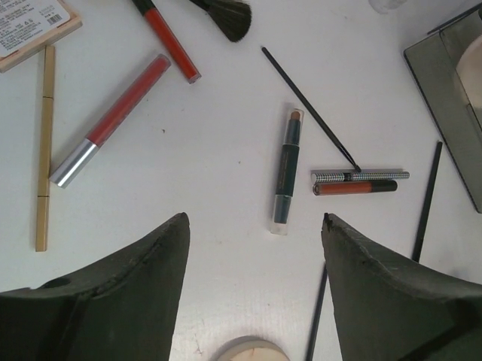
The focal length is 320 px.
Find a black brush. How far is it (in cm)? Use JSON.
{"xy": [233, 16], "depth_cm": 29.0}
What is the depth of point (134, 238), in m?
0.261
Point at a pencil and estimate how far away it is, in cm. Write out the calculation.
Position in the image: (49, 52)
Endpoints: (40, 251), (49, 45)
Span in the image = √((49 - 40)² + (251 - 45)²) = 206 px
Real span ≈ 15.3 cm
Distance from the camera = focal length × real span / span in the image = 320 × 15.3 / 206 = 23.8 cm
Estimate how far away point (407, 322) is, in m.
0.064
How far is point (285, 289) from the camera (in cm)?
31.2
